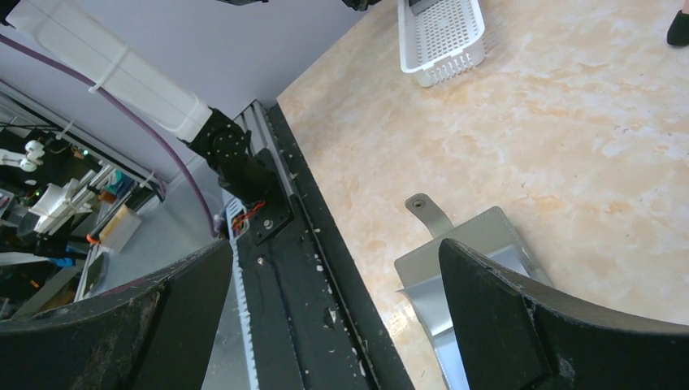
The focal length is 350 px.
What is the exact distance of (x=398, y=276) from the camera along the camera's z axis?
1.026ft

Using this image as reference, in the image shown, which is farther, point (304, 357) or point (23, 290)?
point (23, 290)

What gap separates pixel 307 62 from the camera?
76.6 centimetres

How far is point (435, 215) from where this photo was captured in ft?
1.017

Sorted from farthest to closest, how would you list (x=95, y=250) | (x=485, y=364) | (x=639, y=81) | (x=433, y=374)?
(x=95, y=250)
(x=639, y=81)
(x=433, y=374)
(x=485, y=364)

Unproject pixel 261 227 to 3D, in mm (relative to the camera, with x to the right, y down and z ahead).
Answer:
(-118, 43, 498)

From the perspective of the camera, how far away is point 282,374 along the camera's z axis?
0.353 meters

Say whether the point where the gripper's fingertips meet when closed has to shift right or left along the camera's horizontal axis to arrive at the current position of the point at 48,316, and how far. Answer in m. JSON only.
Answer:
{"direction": "left", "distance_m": 0.056}

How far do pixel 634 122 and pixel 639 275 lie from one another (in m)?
0.133

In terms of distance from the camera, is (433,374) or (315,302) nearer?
(433,374)

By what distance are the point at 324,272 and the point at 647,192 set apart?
29.8 centimetres

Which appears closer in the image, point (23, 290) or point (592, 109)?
point (592, 109)

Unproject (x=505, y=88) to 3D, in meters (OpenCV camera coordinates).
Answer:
(0.177, -0.121, 0.385)

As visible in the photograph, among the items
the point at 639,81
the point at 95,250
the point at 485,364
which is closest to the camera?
the point at 485,364

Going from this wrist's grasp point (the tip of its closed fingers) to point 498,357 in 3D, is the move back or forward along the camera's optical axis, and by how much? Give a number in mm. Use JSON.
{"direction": "back", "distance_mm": 55}

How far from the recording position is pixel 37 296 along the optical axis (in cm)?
251.5

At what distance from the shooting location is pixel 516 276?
0.102 meters

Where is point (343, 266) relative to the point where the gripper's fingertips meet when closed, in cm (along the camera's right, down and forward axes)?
(0.2, 5.7, 24.5)

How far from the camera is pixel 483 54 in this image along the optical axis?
41.6 cm

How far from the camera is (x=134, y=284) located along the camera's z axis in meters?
0.093

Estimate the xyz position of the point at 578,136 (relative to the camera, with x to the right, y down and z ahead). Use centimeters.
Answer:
(20.8, -5.4, 30.9)

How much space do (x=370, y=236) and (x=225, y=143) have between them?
225mm

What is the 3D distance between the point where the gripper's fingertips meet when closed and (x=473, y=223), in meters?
0.186

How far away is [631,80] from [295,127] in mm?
457

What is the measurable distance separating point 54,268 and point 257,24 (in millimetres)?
2804

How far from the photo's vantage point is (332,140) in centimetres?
52.6

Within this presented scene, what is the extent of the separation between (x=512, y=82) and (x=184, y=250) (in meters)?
0.559
